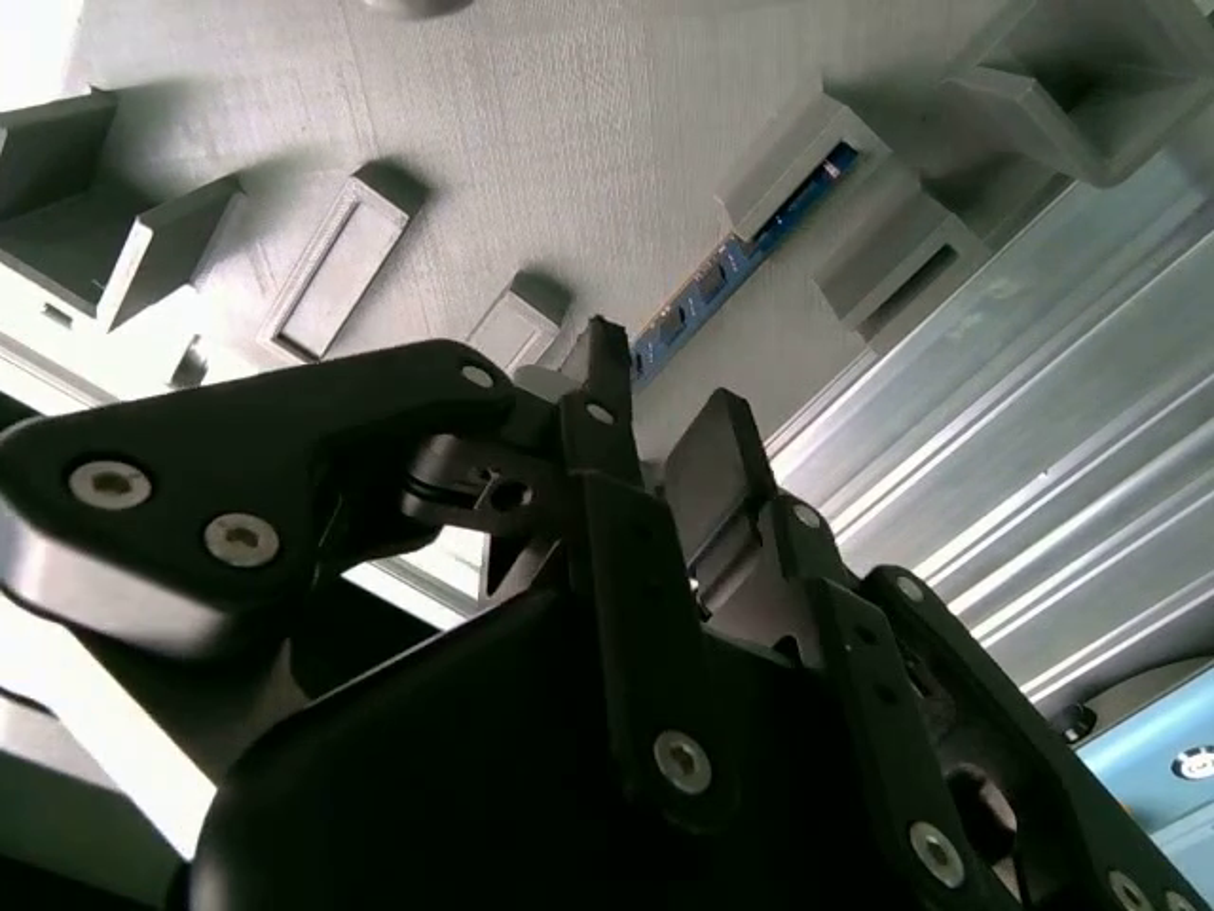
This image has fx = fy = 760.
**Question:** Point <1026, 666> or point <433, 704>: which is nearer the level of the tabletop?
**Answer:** point <1026, 666>

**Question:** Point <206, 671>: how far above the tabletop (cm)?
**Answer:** approximately 15.4 cm

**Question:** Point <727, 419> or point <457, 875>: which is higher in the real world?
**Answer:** point <457, 875>

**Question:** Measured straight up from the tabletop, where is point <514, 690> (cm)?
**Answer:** approximately 15.2 cm

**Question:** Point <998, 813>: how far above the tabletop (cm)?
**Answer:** approximately 14.6 cm

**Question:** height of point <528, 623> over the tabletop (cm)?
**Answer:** approximately 14.3 cm

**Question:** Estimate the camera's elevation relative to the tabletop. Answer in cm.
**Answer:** approximately 20.0 cm

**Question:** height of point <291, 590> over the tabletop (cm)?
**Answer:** approximately 14.9 cm

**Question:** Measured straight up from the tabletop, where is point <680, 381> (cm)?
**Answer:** approximately 0.0 cm

